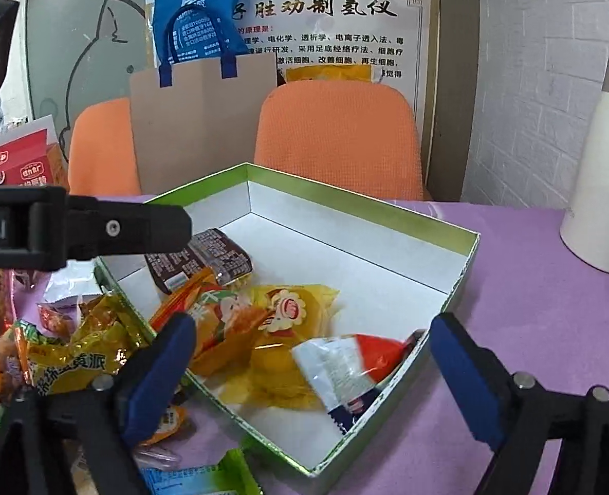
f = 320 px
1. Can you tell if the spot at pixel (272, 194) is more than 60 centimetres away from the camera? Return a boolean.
false
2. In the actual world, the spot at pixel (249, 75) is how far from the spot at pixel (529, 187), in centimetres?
70.3 centimetres
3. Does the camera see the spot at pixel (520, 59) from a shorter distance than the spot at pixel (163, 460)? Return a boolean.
false
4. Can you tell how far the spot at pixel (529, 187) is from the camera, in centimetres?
55.9 centimetres
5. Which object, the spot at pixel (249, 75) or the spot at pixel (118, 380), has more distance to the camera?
the spot at pixel (249, 75)
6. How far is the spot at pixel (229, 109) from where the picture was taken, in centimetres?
71.2 centimetres
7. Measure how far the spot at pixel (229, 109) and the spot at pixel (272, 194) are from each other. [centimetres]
47.7 centimetres
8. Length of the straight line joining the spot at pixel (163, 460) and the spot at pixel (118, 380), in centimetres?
12.1 centimetres
